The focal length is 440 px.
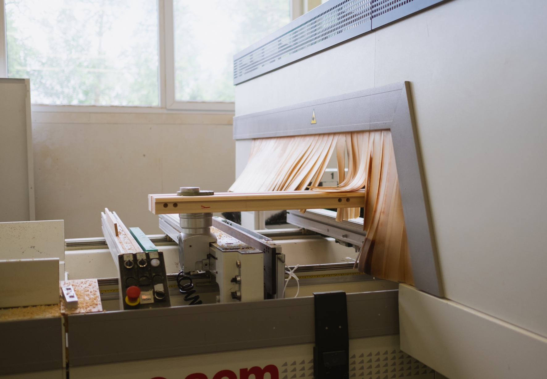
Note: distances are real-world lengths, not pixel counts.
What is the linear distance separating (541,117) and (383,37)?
2.00 feet

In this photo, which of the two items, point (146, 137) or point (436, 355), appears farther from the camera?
point (146, 137)

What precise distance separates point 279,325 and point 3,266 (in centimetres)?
70

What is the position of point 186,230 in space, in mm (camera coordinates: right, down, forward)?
(-279, 132, 1430)

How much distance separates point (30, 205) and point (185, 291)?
2.34 meters

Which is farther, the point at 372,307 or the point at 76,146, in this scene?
the point at 76,146

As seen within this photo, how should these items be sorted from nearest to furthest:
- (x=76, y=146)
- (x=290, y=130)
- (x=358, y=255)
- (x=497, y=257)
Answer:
(x=497, y=257) < (x=358, y=255) < (x=290, y=130) < (x=76, y=146)

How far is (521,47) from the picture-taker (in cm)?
94

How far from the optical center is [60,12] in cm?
364

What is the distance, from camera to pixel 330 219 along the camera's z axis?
6.34ft

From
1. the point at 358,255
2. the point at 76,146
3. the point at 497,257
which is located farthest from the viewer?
the point at 76,146

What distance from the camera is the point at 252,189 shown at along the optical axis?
6.73 ft

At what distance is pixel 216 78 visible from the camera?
164 inches

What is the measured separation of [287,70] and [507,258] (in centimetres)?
136

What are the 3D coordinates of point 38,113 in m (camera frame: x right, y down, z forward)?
(-1.90, -0.62, 3.61)

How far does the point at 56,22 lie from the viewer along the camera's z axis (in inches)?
143

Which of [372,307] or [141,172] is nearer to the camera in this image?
[372,307]

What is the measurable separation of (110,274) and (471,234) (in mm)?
1447

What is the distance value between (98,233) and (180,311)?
9.97 ft

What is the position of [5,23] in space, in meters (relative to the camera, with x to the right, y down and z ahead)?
(-2.12, -1.31, 3.52)

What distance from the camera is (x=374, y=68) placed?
56.2 inches

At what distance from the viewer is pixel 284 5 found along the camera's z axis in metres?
4.28

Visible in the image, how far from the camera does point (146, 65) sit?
3.92 meters
